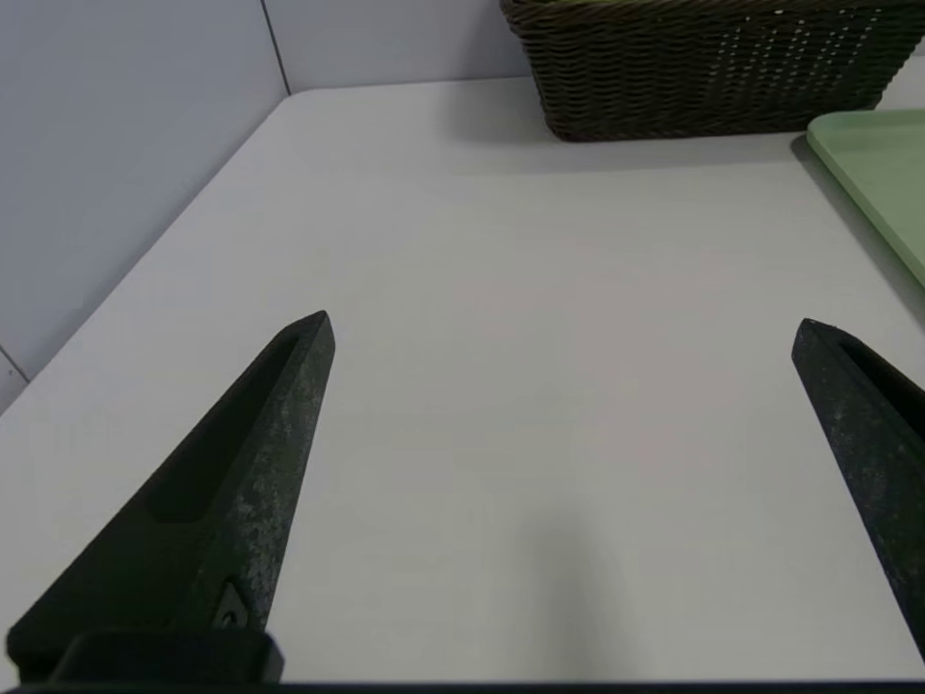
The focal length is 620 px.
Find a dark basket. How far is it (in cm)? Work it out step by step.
Pixel: (653, 68)
Edge pixels: (533, 70), (898, 70)
Size in the image = 898 - 533 = 365 px
True size ≈ 24.4 cm
Depth = focal length × true size / size in the image = 620 × 24.4 / 365 = 41.4 cm
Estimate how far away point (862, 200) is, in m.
0.345
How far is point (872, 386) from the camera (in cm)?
9.9
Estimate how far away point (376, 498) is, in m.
0.225
